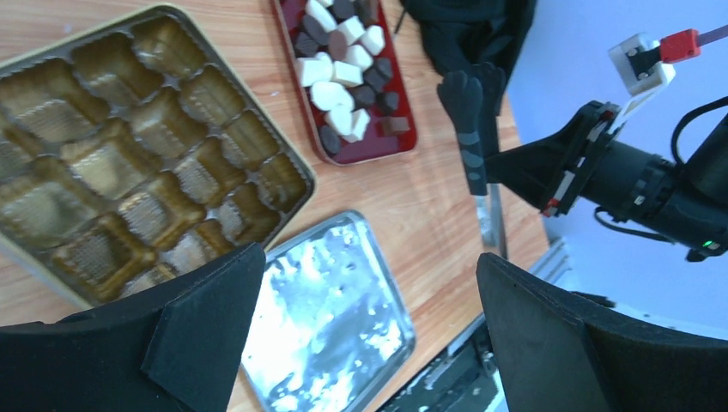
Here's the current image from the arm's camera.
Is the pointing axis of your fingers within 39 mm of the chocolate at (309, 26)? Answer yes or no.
no
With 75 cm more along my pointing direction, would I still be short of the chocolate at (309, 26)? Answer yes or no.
no
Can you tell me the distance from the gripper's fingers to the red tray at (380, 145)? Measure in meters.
The gap from the gripper tips to the red tray at (380, 145) is around 0.331 m.
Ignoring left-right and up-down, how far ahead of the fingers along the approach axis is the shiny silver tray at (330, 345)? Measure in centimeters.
Looking down the gripper's axis, the fingertips are behind the shiny silver tray at (330, 345) by 5.2 cm.
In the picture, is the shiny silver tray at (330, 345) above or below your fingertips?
In the picture, the shiny silver tray at (330, 345) is below the fingertips.
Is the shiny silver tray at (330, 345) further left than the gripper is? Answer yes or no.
yes
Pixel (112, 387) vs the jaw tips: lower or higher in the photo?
Pixel (112, 387) is lower in the photo.
